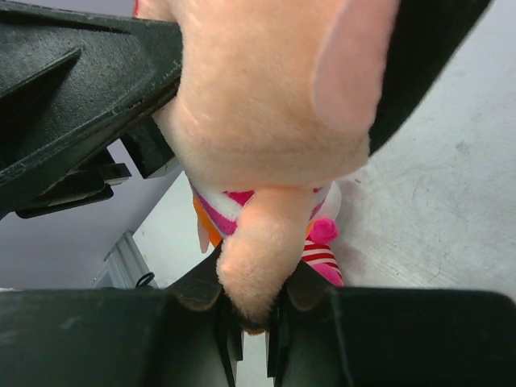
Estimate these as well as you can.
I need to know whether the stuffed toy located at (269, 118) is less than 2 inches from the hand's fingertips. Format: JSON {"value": false}
